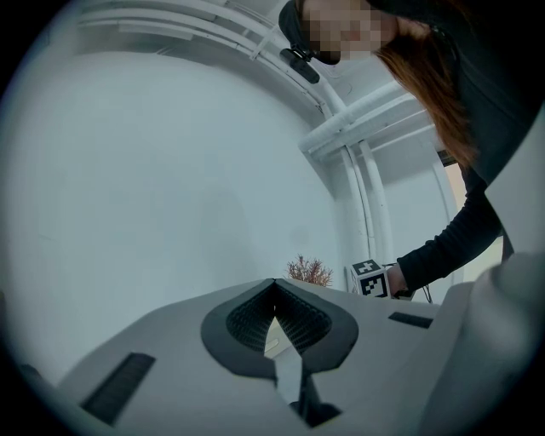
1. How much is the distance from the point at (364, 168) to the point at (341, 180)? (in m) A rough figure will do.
0.32 m.
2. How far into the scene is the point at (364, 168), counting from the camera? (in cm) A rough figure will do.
104 cm.
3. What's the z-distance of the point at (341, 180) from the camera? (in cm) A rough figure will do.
134 cm.
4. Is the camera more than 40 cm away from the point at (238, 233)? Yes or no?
Yes.
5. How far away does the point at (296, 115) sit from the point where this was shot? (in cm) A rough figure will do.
130 cm.
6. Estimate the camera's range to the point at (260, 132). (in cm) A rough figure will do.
88 cm.
